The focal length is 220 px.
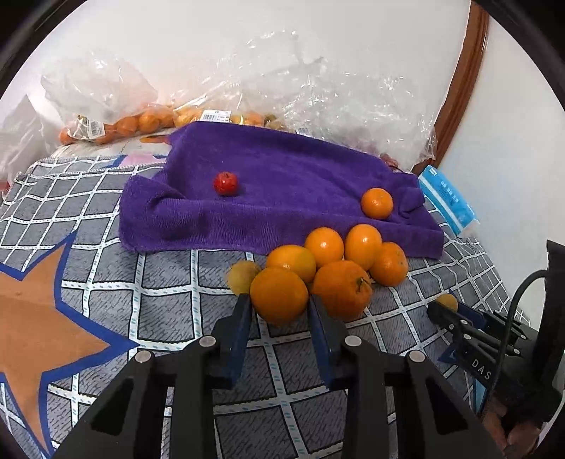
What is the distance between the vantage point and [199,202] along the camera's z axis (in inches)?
5.47

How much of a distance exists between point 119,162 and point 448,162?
825 mm

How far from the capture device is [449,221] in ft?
1.07

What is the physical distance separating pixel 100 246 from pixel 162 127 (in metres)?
0.29

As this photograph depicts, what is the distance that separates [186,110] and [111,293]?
34.1cm

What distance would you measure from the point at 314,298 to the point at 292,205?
13.4cm

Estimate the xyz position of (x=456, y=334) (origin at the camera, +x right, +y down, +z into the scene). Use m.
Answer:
(0.146, 0.073, 0.123)

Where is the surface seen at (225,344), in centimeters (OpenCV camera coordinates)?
(-2.0, 3.7, 7.4)

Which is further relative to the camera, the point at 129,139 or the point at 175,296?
the point at 129,139

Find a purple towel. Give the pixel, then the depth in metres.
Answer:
(282, 197), 0.231 metres

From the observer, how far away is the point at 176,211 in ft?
0.44

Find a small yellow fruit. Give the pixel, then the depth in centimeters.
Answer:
(242, 277), 13.5 centimeters

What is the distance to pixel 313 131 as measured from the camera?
13.52 inches

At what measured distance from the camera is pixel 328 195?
261mm

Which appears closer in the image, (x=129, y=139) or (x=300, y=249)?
(x=300, y=249)

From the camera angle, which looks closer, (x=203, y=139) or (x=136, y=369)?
(x=136, y=369)

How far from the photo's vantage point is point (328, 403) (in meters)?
0.10

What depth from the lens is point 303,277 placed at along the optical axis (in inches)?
5.57

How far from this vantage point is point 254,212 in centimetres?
15.1
